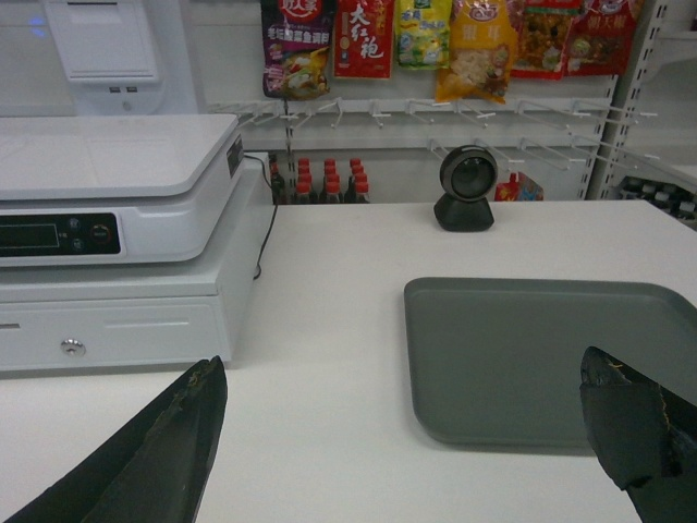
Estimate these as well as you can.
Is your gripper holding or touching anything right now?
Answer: No, the gripper's dark fingers are apart with nothing between them.
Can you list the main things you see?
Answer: White register with a scale-like top, grey tray, black scanner-like device, hanging food packets, red-capped bottles
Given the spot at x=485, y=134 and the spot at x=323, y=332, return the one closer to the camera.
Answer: the spot at x=323, y=332
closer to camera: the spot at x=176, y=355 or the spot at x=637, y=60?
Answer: the spot at x=176, y=355
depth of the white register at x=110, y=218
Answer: 362mm
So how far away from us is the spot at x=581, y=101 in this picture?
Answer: 1176mm
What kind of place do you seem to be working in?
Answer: It looks like a shop checkout counter, with packaged goods hanging on racks behind it.
